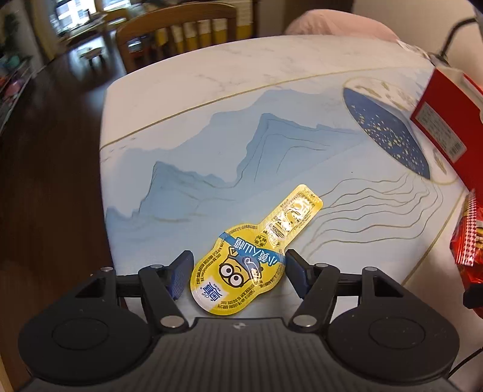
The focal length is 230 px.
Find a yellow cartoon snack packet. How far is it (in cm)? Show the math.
Pixel: (241, 271)
Edge pixels: (240, 224), (279, 280)
Apparent size = sqrt((279 - 240)^2 + (280 - 224)^2) = 68 px
Actual size: about 4.7 cm
Depth = focal length * actual size / apparent size = 230 * 4.7 / 68 = 15.9 cm
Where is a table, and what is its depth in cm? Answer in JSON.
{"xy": [272, 75], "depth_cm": 30.6}
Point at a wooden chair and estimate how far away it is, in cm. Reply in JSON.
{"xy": [175, 30], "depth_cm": 128.5}
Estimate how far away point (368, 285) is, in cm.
7.6
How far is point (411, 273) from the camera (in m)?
0.16
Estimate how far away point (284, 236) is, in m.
0.16
